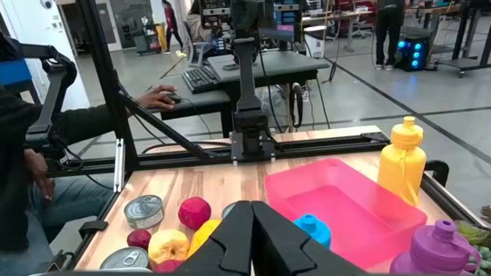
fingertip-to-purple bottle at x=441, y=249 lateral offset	Right: 199 mm.
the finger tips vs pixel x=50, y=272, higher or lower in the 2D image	Higher.
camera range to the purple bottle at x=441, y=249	282 mm.
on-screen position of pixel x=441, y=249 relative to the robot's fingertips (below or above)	Below.
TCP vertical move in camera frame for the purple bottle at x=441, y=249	Down.
